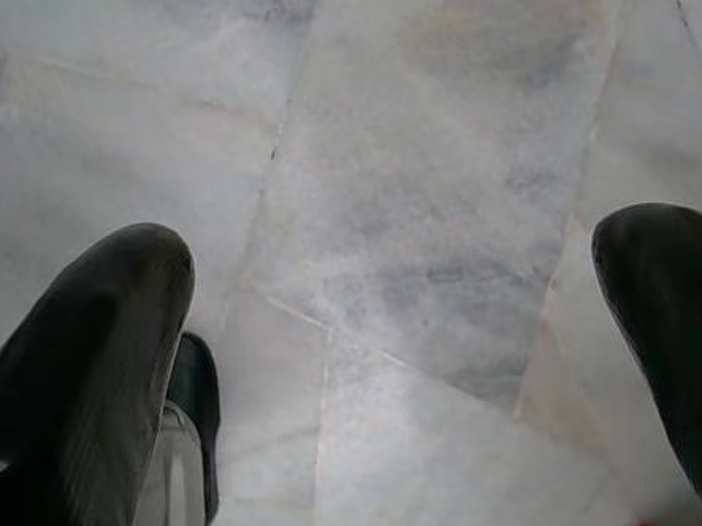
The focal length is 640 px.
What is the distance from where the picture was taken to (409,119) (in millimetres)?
666

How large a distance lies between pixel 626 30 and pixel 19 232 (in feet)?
2.179

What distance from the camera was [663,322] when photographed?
88mm

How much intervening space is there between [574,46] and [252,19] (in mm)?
341

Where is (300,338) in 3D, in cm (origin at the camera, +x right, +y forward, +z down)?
(-5.2, 64.6, 7.6)

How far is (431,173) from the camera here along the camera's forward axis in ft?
2.196

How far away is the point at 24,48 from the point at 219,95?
19.2 cm

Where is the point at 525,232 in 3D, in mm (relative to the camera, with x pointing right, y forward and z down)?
(181, 686, -32)

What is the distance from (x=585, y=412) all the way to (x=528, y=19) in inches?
16.49

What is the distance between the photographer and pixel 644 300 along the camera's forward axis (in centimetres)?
9.2

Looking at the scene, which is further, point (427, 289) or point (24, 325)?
point (427, 289)

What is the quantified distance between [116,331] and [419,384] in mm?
614

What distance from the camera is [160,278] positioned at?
0.090m

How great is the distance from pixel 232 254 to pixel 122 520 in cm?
57.0

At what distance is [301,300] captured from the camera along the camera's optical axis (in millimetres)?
647

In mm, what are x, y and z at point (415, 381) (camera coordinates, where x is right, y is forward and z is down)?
(66, 666, 121)

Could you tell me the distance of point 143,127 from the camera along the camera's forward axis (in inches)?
24.36

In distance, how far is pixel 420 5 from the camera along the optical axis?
66.6 centimetres

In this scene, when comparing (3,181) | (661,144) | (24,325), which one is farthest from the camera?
(661,144)

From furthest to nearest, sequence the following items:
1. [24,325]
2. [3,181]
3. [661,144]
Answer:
[661,144] → [3,181] → [24,325]

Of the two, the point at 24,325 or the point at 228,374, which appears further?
the point at 228,374

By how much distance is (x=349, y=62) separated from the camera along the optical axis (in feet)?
2.145

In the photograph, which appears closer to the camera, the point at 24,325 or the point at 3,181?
the point at 24,325
